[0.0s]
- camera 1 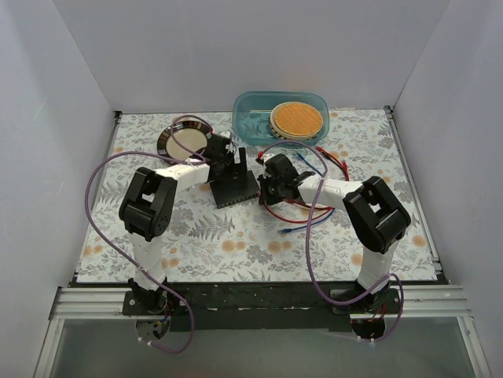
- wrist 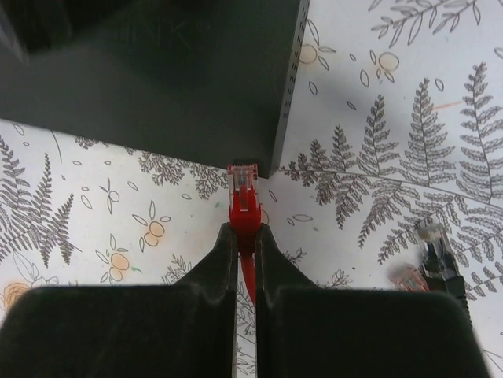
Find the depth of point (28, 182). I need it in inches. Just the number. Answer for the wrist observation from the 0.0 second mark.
7.6
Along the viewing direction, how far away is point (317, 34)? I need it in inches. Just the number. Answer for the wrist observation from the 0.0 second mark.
5.1
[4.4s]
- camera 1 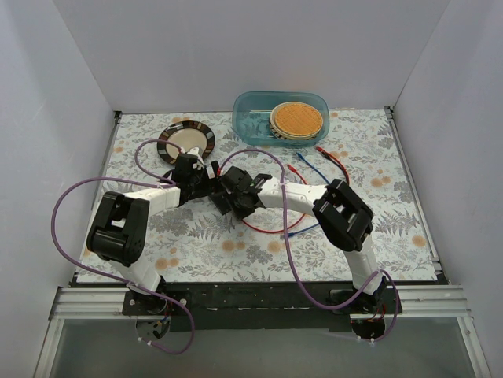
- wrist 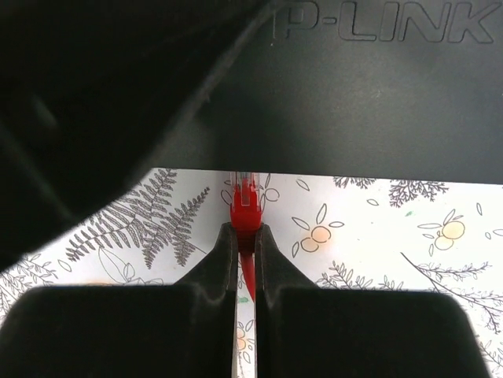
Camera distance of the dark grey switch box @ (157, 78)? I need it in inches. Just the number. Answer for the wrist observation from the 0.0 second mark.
5.0
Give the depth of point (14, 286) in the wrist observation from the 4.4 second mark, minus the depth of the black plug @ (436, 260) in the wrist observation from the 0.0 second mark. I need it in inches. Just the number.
2.2
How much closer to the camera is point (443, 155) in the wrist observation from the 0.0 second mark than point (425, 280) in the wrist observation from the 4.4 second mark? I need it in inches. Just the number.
1.0
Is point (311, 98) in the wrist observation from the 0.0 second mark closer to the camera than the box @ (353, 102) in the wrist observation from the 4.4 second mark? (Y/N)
N.
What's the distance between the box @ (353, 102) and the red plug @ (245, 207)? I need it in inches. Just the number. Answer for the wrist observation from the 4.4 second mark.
2.3
